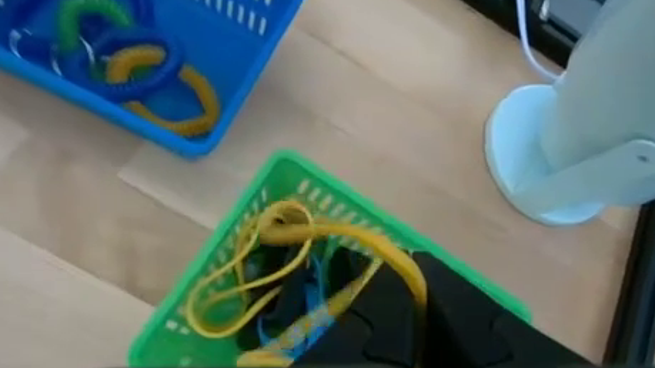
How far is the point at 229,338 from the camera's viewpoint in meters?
0.232

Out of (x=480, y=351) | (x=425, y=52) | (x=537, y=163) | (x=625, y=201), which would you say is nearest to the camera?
(x=480, y=351)

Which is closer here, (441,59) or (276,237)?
(276,237)

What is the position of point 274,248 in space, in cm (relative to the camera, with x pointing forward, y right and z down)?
(22.1, -2.4, 3.1)

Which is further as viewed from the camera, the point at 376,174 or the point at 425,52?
the point at 425,52

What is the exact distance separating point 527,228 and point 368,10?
0.612 ft

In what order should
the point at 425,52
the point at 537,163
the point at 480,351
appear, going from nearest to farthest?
the point at 480,351 < the point at 537,163 < the point at 425,52

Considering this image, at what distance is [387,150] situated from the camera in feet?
0.975

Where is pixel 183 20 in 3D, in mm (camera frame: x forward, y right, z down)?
(290, -86, -98)

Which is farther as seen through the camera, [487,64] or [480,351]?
[487,64]

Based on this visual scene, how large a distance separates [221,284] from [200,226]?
2.22 inches

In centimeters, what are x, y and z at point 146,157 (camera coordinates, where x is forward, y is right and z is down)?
(26.4, -9.8, -1.4)

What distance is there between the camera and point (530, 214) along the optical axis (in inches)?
11.76

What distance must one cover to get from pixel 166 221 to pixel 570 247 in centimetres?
25.9

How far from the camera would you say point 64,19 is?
24.8 cm

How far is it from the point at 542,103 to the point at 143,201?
267 mm

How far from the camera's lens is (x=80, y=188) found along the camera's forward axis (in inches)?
9.95

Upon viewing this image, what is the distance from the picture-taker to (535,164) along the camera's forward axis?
0.976ft

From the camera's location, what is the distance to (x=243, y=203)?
0.209 m

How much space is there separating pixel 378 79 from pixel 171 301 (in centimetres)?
19.4

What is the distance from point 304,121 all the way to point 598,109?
16.4 cm

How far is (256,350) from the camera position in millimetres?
221

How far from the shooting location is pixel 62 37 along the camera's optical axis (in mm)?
249
